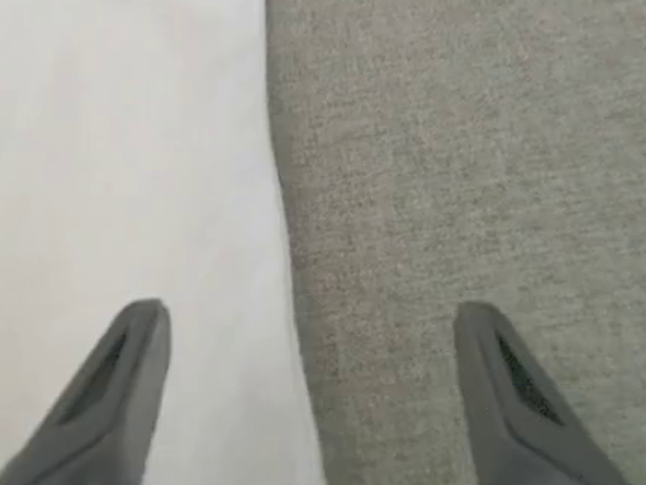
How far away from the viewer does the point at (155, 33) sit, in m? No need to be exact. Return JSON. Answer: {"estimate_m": 0.19}
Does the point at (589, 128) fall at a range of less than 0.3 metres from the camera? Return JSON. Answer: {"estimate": true}
